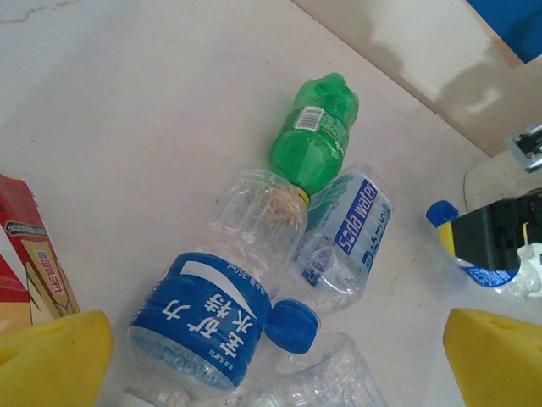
Question: Give the 3D coordinates of the blue-and-white label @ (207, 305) relative to the camera origin, in cm, with the axis convention x right, y down, z forward.
Answer: (-2.9, 4.7, 15.2)

Question: Estimate the green bottle's position minus the fingertip point, component-wise along the camera axes x right, y down, z forward, in cm.
Answer: (2.6, -7.3, 16.3)

